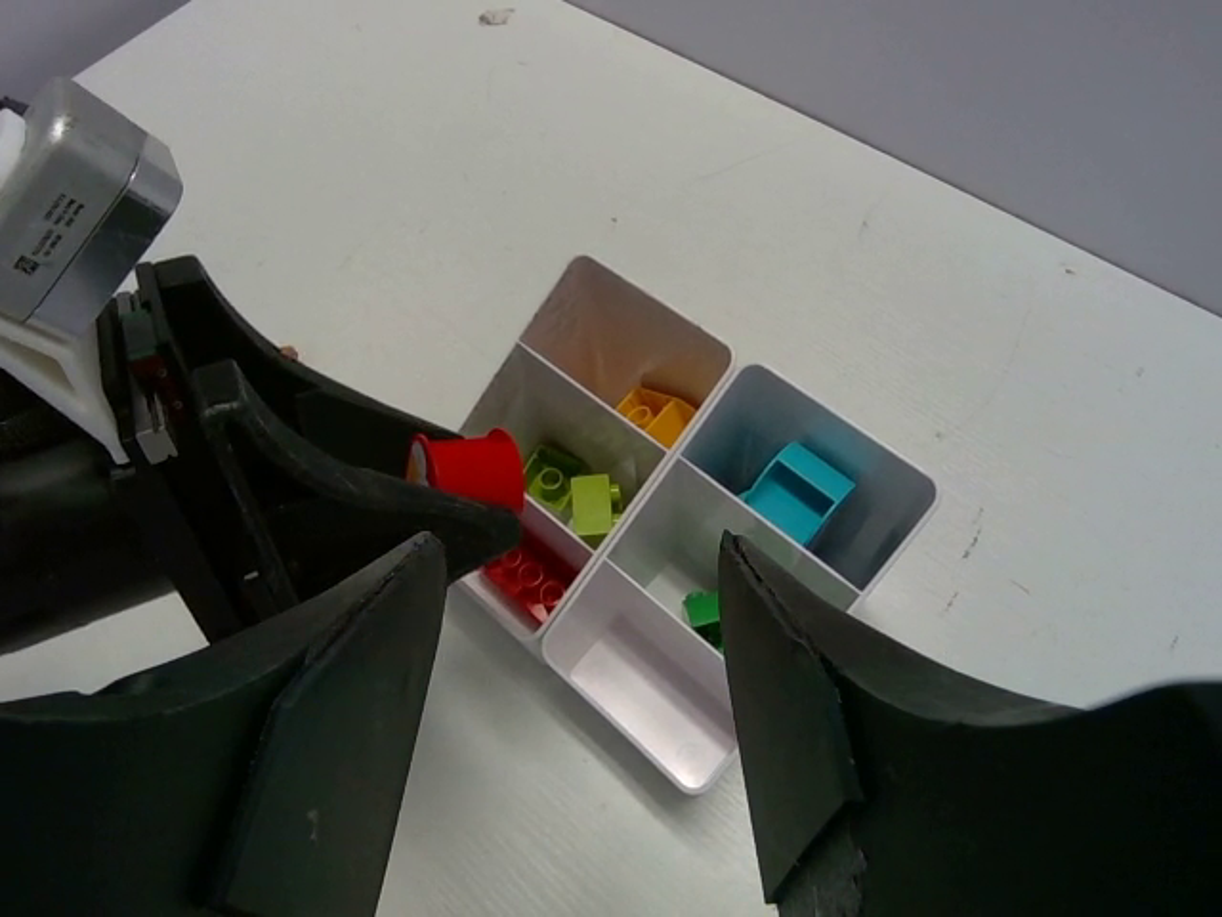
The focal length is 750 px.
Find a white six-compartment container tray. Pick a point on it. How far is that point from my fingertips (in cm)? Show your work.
Where the fingertips would meet: pixel (579, 552), depth: about 14.9 cm
White six-compartment container tray: pixel (617, 639), depth: about 39.7 cm
Forward = object depth - fingertip depth = 39.7 - 14.9 = 24.8 cm
Right of the fingertips: about 0.9 cm
Down from the fingertips: about 7.3 cm
Distance = sqrt(forward^2 + right^2 + down^2) = sqrt(24.8^2 + 0.9^2 + 7.3^2) = 25.9 cm
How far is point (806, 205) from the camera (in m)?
0.525
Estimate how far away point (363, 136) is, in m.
0.594
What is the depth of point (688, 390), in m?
0.373
